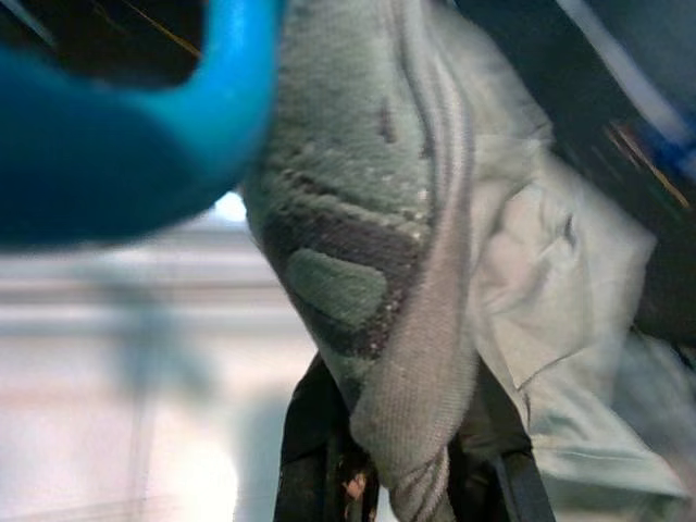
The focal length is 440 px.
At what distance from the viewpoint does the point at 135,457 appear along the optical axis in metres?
0.657

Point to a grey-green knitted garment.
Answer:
(370, 250)

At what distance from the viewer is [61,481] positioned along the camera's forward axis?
0.623m

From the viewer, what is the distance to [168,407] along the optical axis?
704 millimetres

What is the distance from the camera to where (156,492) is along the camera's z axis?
0.638m

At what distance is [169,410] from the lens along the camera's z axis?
2.305ft

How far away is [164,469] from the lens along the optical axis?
656mm

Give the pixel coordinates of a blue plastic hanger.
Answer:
(121,131)

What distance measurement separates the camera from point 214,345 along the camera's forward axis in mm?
774
